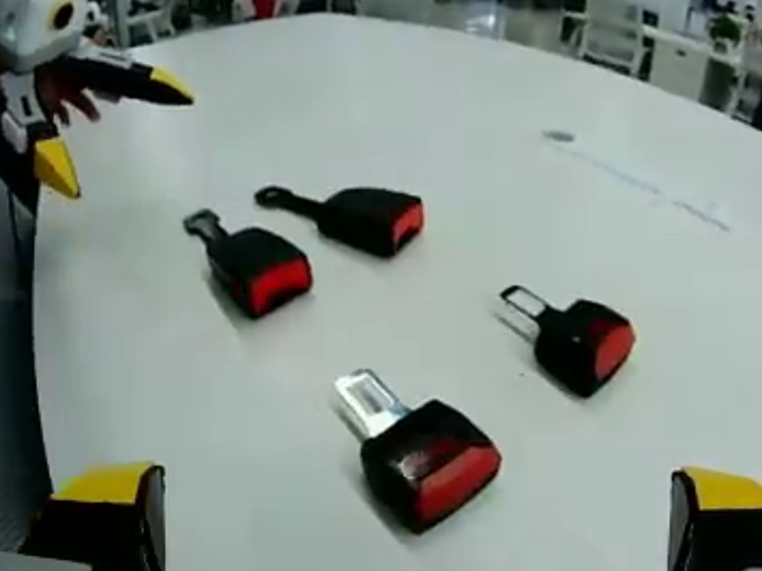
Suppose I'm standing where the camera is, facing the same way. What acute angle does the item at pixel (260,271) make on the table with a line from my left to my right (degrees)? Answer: 41°
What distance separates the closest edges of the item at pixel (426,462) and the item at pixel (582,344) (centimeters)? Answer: 7.3 centimetres
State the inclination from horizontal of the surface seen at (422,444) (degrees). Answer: 4°
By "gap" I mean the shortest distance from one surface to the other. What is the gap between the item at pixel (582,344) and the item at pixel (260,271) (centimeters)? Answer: 12.2 centimetres
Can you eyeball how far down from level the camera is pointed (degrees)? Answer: 40°
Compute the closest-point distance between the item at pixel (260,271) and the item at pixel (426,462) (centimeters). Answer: 6.8 centimetres
